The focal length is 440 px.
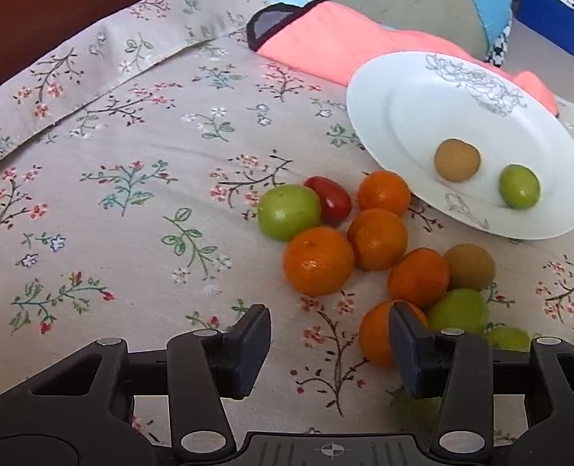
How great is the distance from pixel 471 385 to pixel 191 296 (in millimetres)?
154

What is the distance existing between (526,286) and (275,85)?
231mm

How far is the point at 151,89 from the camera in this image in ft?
1.02

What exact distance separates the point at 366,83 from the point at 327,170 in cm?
9.2

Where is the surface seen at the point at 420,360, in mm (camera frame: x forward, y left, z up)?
(100, -31, -31)

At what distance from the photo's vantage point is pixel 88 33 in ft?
0.96

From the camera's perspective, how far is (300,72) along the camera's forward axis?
1.153 feet

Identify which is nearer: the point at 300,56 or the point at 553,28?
the point at 300,56

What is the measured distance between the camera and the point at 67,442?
0.06m

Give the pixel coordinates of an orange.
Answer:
(378, 339)

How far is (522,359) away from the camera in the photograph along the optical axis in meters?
0.09

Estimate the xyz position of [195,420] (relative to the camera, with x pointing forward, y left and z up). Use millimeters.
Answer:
(71, 16, -32)

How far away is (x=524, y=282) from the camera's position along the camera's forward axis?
0.767 ft

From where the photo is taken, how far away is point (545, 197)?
27.7 cm

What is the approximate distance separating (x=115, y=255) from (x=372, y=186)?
0.14 m

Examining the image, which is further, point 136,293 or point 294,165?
point 294,165

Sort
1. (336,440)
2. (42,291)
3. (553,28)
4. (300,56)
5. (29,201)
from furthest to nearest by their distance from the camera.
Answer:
(553,28) → (300,56) → (29,201) → (42,291) → (336,440)

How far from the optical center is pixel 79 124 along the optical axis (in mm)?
279
